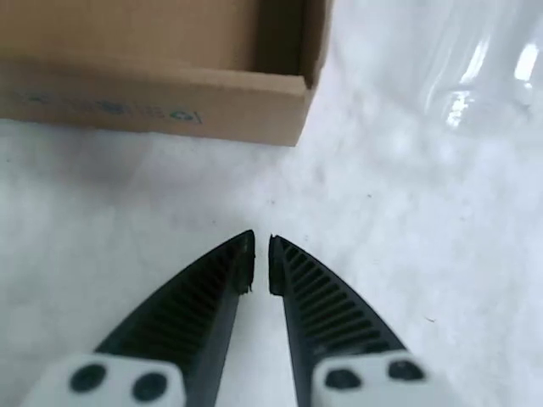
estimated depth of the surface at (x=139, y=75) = 9.6 cm
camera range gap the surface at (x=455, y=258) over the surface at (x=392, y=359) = 6.9 cm
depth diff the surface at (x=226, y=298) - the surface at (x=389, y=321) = -3.7 cm
